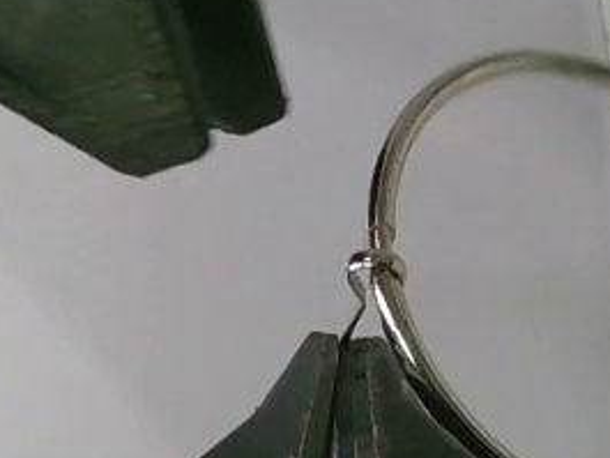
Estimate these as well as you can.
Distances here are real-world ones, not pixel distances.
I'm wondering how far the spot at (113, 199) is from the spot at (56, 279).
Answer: 8.1 centimeters
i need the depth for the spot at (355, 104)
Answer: 80.2 centimeters
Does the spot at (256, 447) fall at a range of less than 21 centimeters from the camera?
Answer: yes
